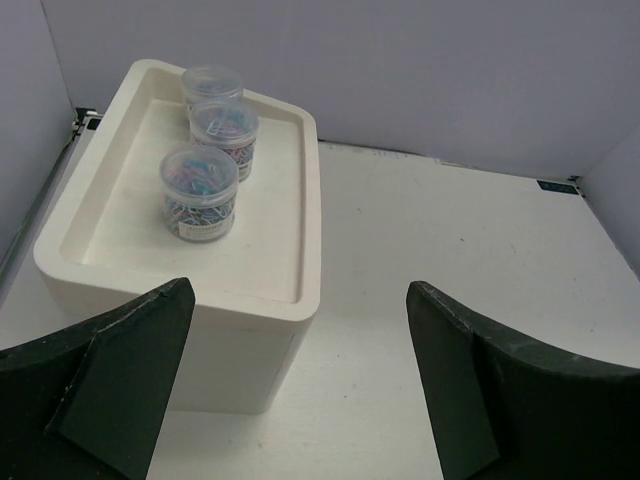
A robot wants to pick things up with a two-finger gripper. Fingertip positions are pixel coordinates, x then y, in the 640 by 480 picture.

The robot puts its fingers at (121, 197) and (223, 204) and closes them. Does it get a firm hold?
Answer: No

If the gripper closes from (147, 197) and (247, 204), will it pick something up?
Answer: Yes

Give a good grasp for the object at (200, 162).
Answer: [[146, 195], [248, 200]]

